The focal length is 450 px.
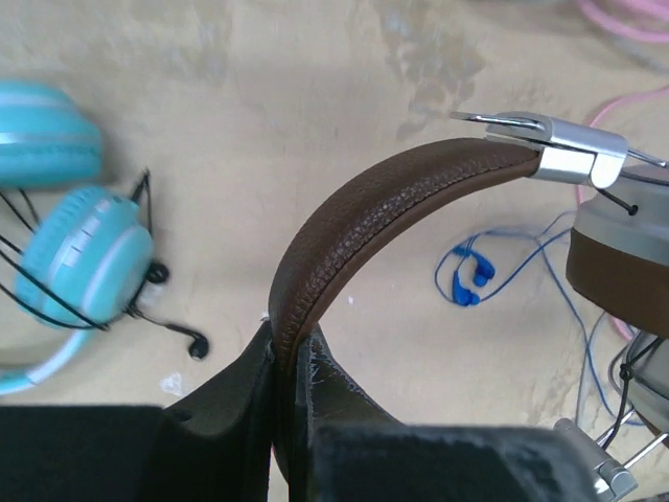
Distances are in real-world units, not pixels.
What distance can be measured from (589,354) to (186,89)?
43.8 centimetres

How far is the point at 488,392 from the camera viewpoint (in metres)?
0.412

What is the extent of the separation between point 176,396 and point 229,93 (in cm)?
23.2

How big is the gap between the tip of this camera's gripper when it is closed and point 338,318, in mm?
223

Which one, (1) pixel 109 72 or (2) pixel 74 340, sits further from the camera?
(1) pixel 109 72

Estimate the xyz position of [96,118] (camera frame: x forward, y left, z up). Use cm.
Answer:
(31.2, 16.9, 9.4)

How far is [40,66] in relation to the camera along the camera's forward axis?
30.1 cm

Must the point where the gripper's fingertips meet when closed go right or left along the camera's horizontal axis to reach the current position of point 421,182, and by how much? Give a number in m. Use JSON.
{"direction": "right", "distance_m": 0.035}

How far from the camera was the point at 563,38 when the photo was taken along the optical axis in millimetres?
435

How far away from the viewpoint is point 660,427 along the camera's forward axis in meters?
0.185

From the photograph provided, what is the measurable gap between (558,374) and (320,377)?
0.415m

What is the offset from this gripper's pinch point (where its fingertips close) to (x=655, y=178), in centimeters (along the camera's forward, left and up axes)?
(0.9, -12.3, 5.1)

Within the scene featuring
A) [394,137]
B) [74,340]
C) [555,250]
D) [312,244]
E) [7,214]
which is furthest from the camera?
[555,250]

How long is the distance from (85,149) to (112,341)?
0.137 metres

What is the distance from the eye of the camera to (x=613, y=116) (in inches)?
17.86

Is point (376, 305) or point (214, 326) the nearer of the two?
point (214, 326)

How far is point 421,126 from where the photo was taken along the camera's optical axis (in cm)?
39.0

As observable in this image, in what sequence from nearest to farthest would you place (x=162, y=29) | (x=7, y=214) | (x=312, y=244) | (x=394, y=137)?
(x=312, y=244) < (x=7, y=214) < (x=162, y=29) < (x=394, y=137)

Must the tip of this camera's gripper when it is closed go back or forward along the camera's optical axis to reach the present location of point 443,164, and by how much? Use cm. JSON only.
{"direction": "back", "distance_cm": 3.1}

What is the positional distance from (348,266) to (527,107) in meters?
0.383

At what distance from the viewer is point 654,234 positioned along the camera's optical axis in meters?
0.140

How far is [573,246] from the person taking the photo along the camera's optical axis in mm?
171

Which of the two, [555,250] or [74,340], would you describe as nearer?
[74,340]

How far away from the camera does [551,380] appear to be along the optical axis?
0.433 m

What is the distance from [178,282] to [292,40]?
0.686 ft

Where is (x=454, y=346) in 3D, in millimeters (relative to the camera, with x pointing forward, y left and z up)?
(401, -106, -85)

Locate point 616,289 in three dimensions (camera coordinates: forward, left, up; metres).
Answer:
(0.152, -0.094, -0.013)
